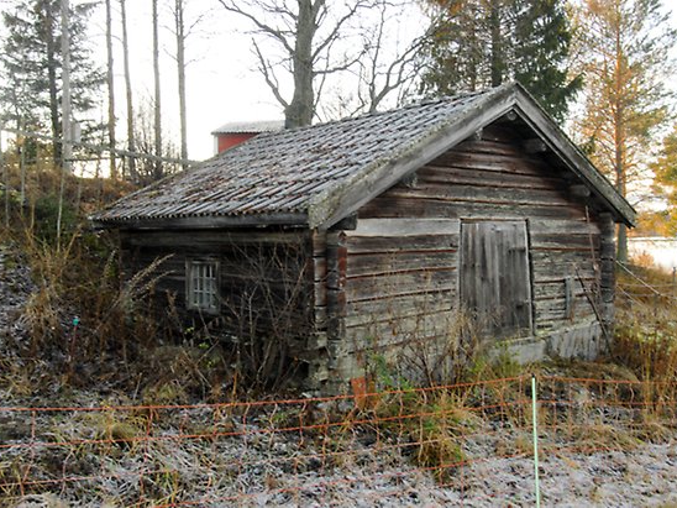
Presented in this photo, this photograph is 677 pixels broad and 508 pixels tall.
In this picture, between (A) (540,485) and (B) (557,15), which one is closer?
(A) (540,485)

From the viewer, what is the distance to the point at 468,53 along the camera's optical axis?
17913mm

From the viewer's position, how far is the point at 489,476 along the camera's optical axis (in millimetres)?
5084

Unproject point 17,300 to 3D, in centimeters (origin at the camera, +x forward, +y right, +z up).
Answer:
(961, -538, -79)

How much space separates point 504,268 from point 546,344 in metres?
1.68

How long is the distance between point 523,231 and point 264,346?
447 cm

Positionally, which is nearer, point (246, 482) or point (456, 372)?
point (246, 482)

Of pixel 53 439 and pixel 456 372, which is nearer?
pixel 53 439

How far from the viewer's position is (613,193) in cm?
932

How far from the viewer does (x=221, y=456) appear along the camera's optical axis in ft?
16.5

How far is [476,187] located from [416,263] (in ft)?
5.31

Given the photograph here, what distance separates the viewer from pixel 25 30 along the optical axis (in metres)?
22.0

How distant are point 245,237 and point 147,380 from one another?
205cm

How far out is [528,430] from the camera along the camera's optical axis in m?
6.03

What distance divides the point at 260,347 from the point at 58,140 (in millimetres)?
9322

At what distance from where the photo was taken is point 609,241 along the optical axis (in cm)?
1001

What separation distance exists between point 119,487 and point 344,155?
14.8 feet

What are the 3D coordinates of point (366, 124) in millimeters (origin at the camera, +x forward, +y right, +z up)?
(8762, 429, 1998)

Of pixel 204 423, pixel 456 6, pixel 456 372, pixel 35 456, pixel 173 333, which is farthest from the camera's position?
pixel 456 6

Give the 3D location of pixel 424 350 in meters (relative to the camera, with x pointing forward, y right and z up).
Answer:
(6.85, 1.04, -1.16)

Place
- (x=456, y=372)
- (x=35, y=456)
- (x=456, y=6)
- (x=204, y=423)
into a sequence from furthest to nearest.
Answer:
(x=456, y=6)
(x=456, y=372)
(x=204, y=423)
(x=35, y=456)

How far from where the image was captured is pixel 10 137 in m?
13.8

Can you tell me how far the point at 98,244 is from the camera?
1220 cm
